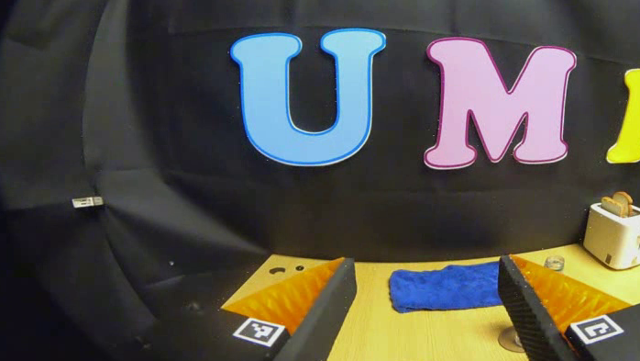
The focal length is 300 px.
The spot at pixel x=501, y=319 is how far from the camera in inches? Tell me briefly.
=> 17.6 in.
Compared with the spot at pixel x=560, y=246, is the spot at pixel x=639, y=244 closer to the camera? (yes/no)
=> Yes.
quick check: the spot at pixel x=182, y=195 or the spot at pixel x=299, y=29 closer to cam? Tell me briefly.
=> Should be the spot at pixel x=299, y=29.
